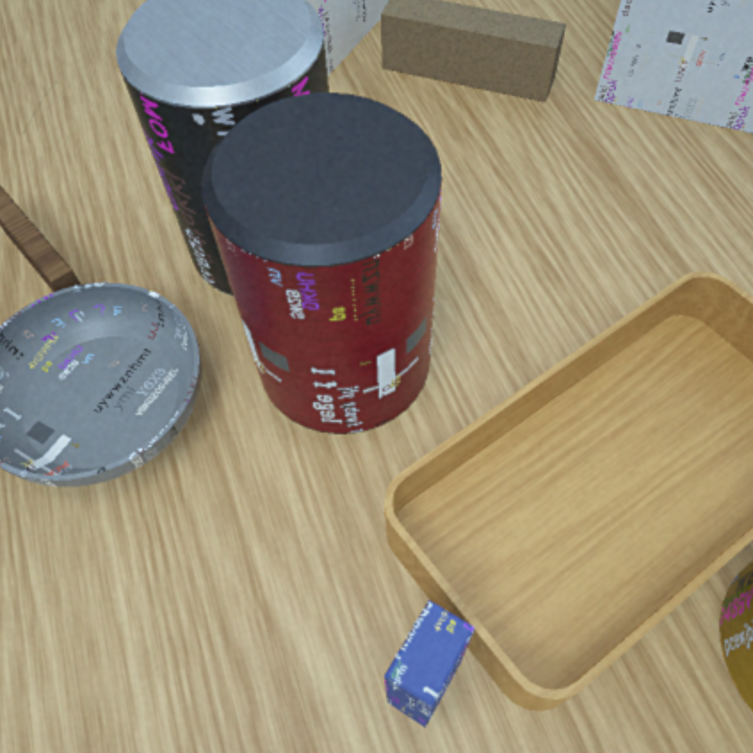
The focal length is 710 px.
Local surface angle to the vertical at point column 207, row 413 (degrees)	90
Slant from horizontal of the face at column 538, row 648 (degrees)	0
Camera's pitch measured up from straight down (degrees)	33
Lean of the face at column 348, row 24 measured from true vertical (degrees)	0
